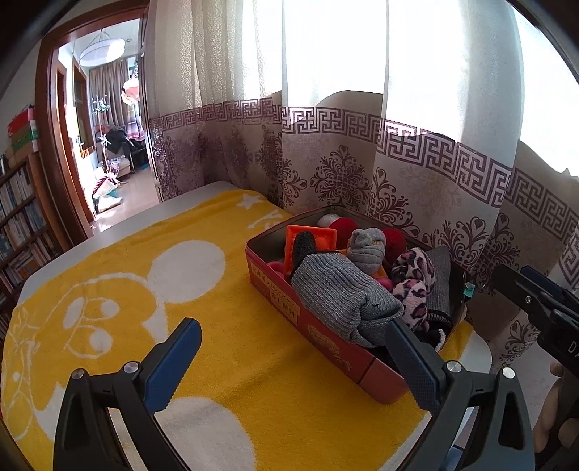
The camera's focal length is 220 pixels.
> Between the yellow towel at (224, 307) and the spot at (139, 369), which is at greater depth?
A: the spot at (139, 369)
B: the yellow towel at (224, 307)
B
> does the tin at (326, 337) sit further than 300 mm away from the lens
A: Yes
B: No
B
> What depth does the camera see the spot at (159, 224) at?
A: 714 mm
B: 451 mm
B
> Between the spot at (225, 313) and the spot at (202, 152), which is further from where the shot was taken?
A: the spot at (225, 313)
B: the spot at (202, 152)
B
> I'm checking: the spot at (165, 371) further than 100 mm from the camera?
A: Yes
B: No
B
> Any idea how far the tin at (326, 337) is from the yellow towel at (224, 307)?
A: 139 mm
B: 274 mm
A
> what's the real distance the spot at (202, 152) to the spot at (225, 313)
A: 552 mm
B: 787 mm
A
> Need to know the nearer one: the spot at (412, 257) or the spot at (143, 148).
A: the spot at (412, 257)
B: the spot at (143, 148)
A
